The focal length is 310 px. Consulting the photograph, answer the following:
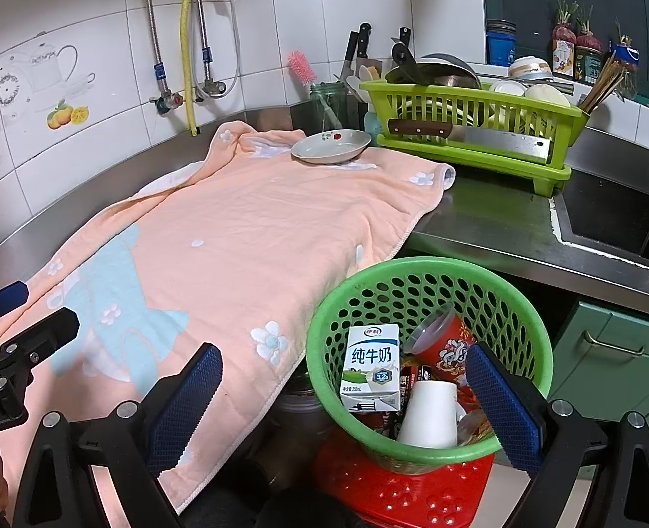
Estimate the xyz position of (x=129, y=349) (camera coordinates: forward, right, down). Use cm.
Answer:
(28.1, -21.5, 9.4)

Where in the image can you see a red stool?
(392,484)

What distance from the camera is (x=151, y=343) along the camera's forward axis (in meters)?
0.287

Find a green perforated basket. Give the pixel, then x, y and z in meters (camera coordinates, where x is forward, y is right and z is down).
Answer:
(512, 289), at (0.336, 0.237, 0.033)

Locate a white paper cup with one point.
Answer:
[430, 414]

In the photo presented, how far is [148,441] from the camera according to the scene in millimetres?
59

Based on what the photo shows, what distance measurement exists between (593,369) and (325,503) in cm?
46.4

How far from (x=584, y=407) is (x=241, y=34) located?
1200mm

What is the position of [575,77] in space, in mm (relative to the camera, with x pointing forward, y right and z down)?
(493, 659, -495)

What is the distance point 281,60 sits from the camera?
2.197ft

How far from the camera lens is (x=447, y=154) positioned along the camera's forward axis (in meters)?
0.508

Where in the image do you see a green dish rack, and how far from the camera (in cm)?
(469, 119), 47.1 cm

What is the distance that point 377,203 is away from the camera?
0.456 meters

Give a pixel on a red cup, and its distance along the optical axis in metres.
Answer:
(447, 344), 0.345 metres

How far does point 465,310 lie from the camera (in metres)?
0.404

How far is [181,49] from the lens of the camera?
543 millimetres

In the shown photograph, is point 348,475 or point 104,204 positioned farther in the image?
point 104,204

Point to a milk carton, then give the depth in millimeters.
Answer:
[372,362], 338 millimeters

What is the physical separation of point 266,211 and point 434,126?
0.329 meters

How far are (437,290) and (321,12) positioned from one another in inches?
34.34

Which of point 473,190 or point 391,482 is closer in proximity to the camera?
point 391,482

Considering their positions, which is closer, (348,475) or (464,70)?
(348,475)

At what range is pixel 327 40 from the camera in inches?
30.46
